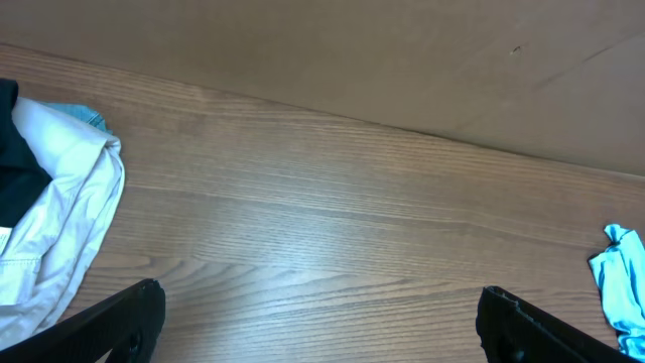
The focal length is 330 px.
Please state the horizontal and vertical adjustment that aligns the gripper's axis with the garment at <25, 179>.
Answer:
left: 285 mm and down: 63 mm
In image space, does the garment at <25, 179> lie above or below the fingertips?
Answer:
above
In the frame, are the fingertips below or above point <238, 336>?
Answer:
above
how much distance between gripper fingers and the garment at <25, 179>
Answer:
358 mm
